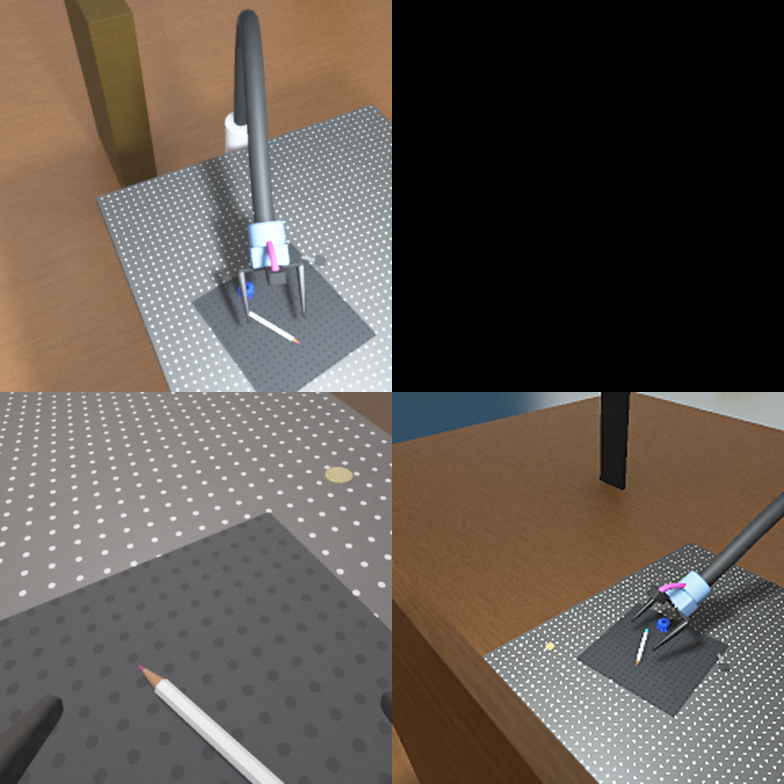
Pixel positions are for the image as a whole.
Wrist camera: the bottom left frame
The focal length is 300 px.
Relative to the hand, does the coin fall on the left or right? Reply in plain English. Confirmed: right.
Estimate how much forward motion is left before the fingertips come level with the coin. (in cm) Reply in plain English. Approx. 19.0 cm.
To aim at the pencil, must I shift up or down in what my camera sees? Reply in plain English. Shift down, then it points at the pencil.
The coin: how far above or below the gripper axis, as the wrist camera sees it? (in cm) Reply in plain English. I'd say 7.9 cm up.
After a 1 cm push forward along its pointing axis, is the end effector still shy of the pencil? Yes
